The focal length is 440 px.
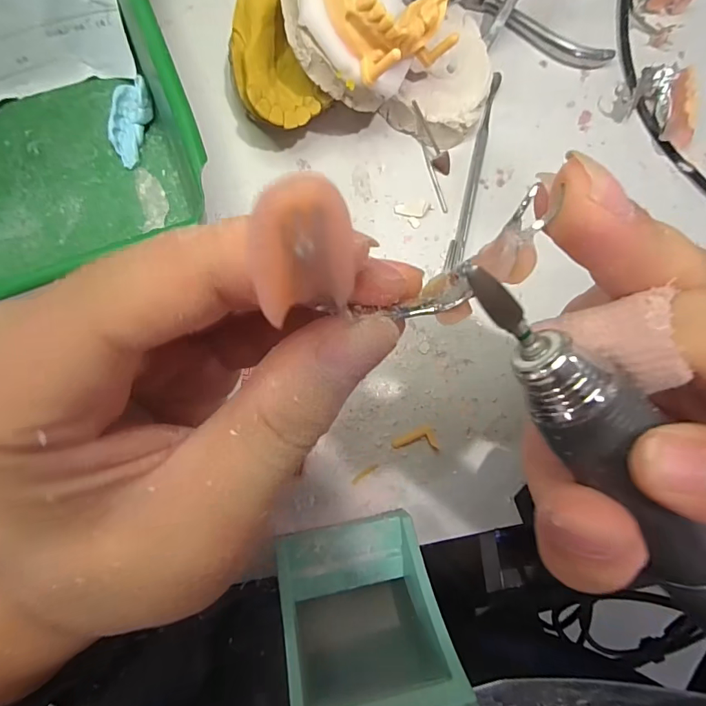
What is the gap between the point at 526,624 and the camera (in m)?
0.342

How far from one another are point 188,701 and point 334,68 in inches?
16.35

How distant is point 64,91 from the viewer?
23.6cm

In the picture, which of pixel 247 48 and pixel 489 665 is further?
pixel 489 665

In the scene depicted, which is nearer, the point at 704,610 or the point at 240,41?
the point at 704,610

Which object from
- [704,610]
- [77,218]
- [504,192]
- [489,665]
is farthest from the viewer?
[489,665]

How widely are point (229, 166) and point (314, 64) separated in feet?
0.233

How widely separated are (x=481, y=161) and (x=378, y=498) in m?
0.212

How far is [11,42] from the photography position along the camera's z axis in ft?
0.723

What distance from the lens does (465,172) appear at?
274 mm

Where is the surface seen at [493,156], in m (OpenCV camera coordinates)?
(0.086, -0.121, 0.278)

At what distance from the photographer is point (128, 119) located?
0.760ft

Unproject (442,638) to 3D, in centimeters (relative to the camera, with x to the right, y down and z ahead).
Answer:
(4.2, 13.4, 20.2)

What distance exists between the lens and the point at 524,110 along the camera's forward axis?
0.285 meters

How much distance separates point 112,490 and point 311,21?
21.3 centimetres

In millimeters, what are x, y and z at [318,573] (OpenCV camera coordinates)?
(-19, 118, 230)

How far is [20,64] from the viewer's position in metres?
0.227

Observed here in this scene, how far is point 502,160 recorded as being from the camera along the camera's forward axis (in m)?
0.279

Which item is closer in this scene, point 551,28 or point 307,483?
point 307,483

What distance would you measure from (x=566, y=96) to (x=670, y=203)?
0.329ft

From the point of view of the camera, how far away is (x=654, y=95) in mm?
292

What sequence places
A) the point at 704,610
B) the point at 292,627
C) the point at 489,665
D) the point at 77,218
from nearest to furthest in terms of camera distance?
the point at 704,610 < the point at 292,627 < the point at 77,218 < the point at 489,665

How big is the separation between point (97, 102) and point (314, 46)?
0.124m
